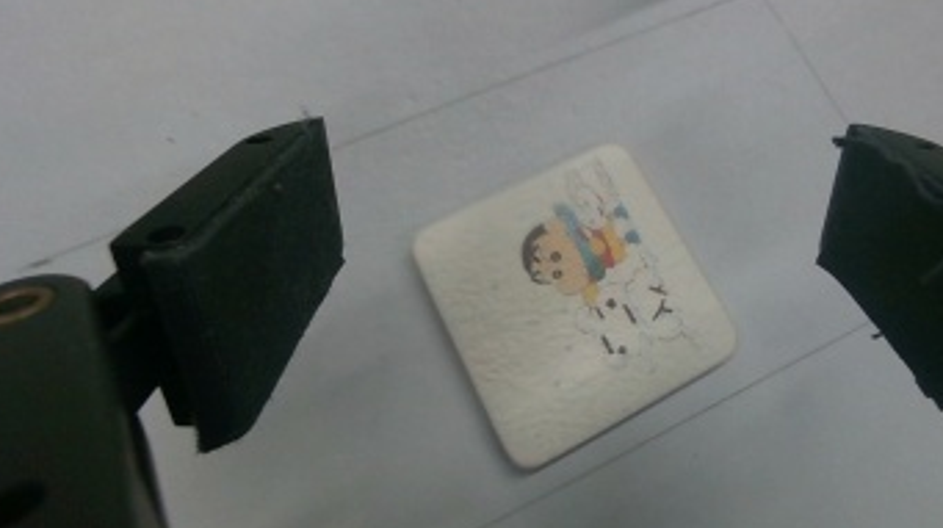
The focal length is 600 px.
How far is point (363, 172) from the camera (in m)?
0.143
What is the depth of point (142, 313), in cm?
6.6
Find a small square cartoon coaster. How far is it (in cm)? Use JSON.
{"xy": [579, 308], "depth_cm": 13.4}
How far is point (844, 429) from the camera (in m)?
0.134
